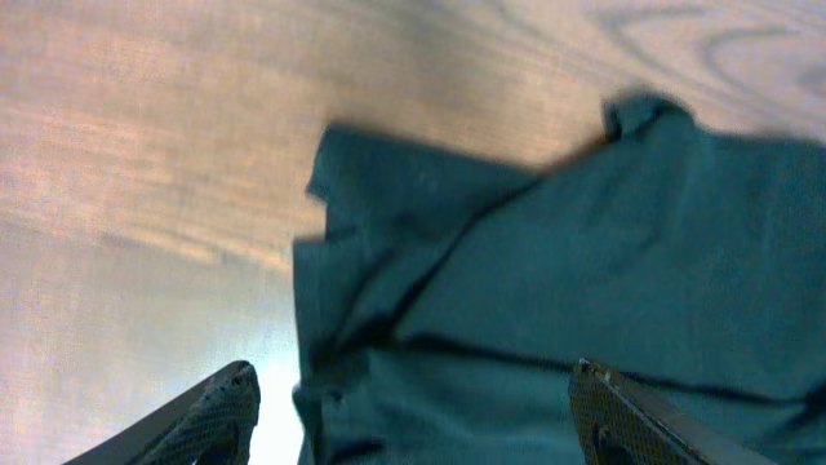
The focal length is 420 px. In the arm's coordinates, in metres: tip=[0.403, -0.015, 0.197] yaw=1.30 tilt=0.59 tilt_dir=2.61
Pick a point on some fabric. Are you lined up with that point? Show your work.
Fabric: pixel (635, 260)
Going straight down, the gripper lands at: (366, 312)
Offset right in the image ≈ 0.205 m
Offset up in the image ≈ 0.038 m
Image right, in the arm's axes = (cos(yaw), sin(yaw)) = (cos(1.30), sin(1.30)) = (0.267, 0.964)
Image up, in the arm's axes = (-sin(yaw), cos(yaw)) = (-0.964, 0.267)
Move = offset right · image right + offset up · image up = 0.205 · (0.267, 0.964) + 0.038 · (-0.964, 0.267) = (0.018, 0.208) m
Goal = tip + move = (0.403, -0.015) + (0.018, 0.208) = (0.421, 0.193) m
Distance to move = √(0.018² + 0.208²) = 0.209 m
Lined up (within 0.02 m)? 0.209 ≥ 0.02, so no
